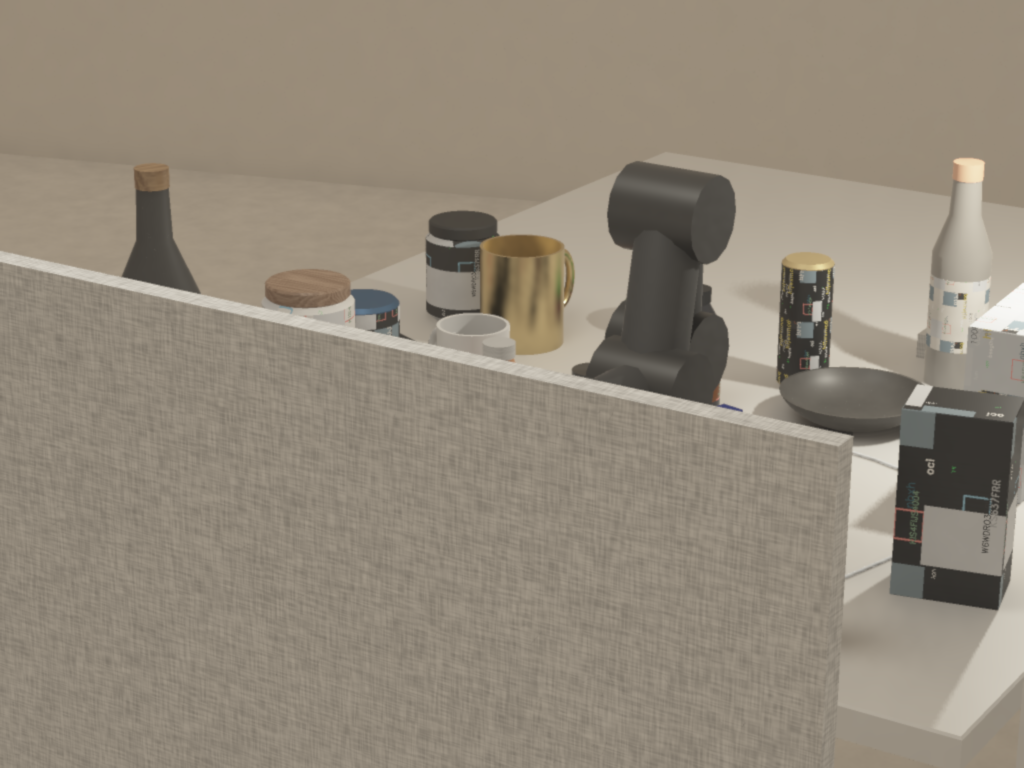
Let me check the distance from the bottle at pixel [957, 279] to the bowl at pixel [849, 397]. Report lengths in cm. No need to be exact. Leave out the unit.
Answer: 16
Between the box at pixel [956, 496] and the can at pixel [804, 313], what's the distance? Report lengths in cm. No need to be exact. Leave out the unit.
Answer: 50
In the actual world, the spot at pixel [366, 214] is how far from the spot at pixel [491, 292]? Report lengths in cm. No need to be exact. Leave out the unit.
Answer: 310
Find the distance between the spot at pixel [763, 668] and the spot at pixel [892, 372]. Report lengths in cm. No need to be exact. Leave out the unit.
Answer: 95
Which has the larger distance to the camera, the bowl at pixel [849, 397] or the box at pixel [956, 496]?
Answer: bowl
